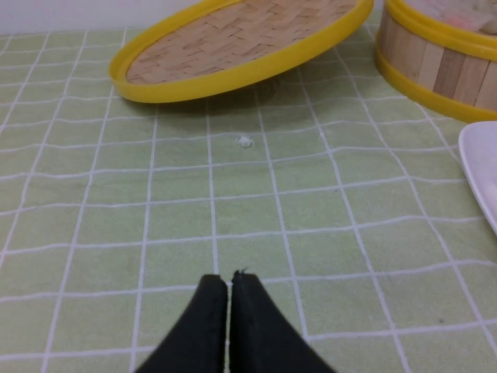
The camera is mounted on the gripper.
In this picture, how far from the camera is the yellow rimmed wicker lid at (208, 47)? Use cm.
about 51 centimeters

